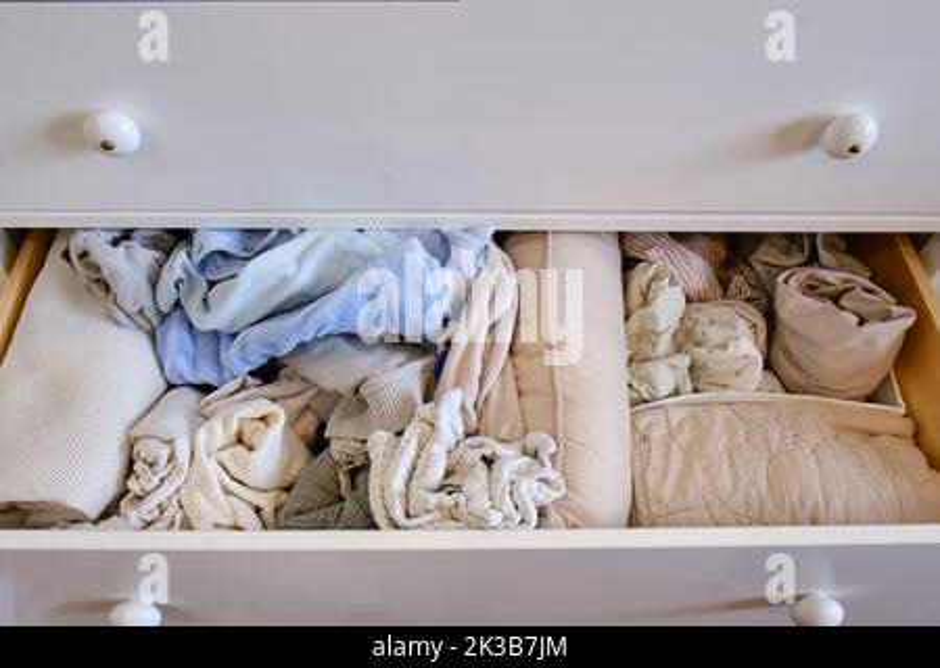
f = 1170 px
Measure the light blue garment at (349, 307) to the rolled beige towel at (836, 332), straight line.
39.7 cm
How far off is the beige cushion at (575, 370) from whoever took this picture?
92.8 cm
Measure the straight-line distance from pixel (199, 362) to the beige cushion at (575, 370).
30.5 cm
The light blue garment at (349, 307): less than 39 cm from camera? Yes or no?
No
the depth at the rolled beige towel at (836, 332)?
95.9 cm
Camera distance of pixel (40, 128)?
86.2 cm
